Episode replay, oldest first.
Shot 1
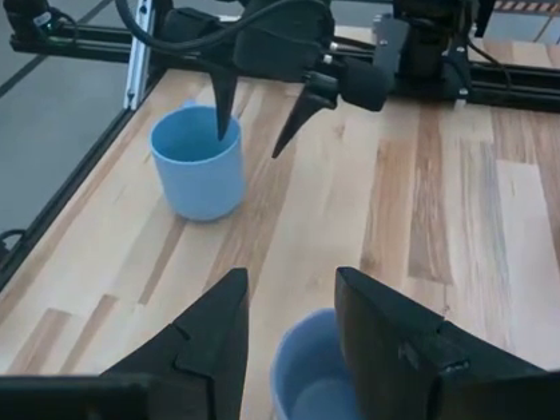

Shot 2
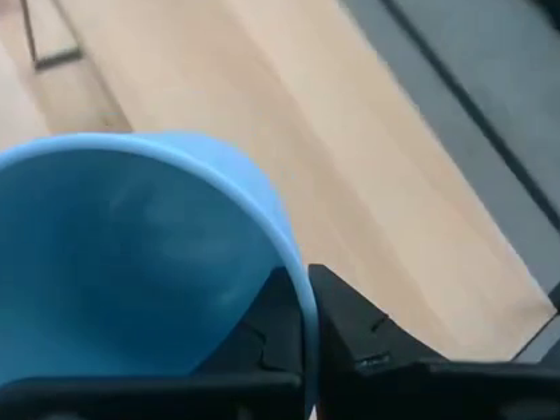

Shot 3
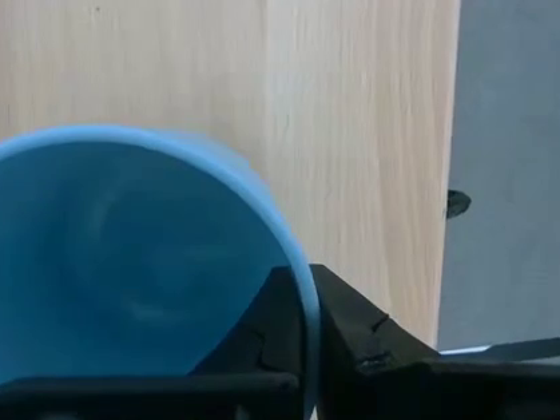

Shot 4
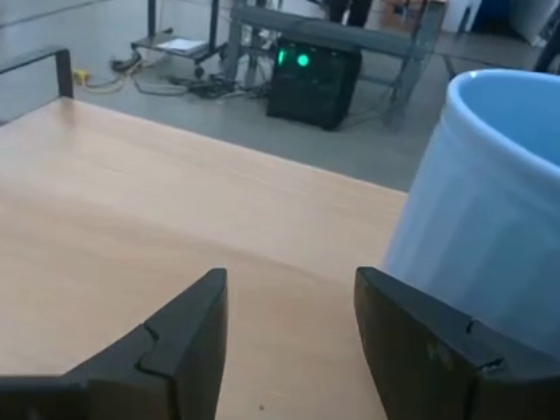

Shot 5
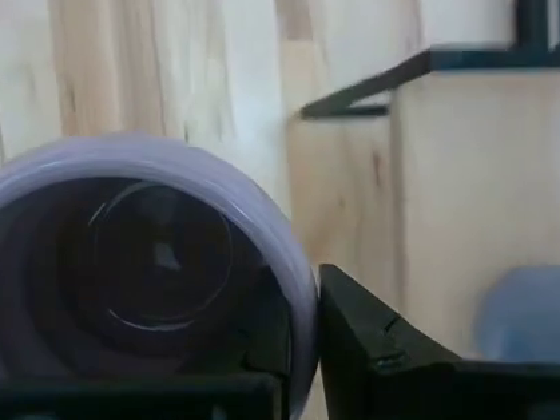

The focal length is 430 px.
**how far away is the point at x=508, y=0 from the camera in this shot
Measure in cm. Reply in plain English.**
The camera is 40.7 centimetres from the point at x=508, y=0.

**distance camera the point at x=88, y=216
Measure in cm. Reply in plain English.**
13.0 centimetres, roughly.

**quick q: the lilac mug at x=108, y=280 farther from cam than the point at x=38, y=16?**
No.

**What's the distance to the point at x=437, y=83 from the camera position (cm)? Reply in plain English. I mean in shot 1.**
I'd estimate 57.1 centimetres.

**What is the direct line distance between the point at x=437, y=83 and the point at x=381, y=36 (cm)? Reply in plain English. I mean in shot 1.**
Close to 13.3 centimetres.

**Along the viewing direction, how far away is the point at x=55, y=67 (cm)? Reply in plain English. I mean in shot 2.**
About 39.5 centimetres.

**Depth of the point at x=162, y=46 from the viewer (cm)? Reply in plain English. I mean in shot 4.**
That's 323.9 centimetres.

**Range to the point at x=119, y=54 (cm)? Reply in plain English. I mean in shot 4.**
328.5 centimetres or so.

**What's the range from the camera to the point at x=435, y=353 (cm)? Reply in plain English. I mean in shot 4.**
Somewhere near 7.1 centimetres.

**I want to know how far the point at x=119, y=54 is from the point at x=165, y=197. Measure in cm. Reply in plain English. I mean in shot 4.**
351.2 centimetres or so.

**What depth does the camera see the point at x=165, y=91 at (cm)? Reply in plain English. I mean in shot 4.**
Looks like 284.3 centimetres.

